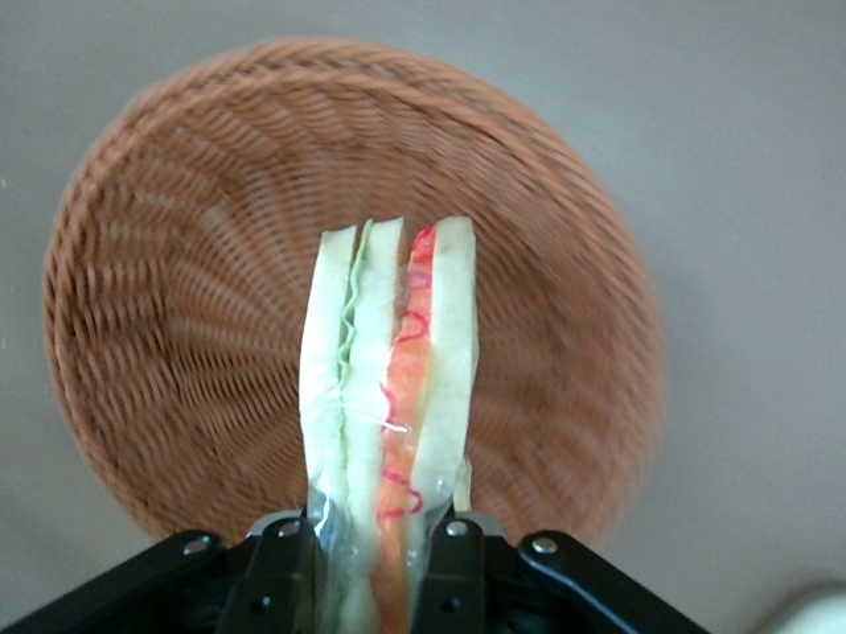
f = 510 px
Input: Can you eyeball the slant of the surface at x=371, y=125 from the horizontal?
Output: 57°
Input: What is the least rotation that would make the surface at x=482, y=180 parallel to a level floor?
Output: 56°
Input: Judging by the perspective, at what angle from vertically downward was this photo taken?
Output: 17°
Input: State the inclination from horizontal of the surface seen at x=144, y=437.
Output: 61°
